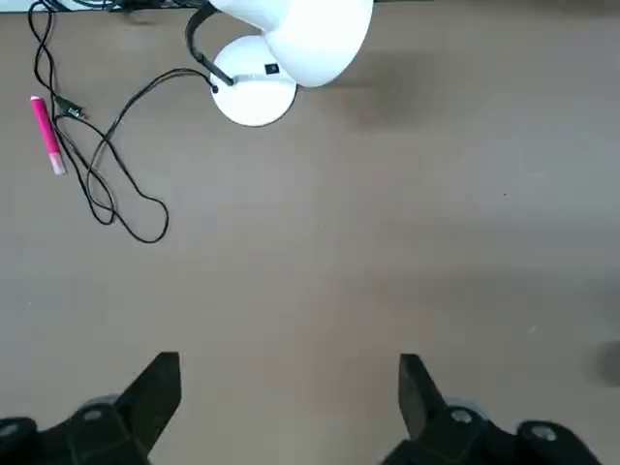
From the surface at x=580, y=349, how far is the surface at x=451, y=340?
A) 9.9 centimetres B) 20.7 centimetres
B

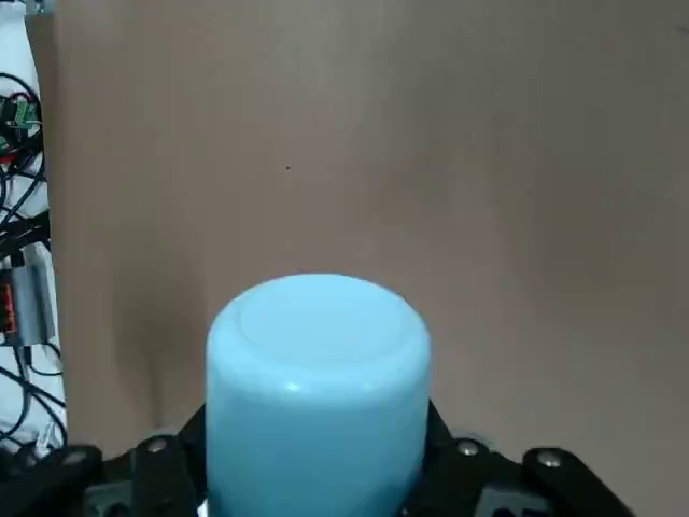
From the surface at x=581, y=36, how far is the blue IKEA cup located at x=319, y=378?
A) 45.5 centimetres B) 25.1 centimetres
A

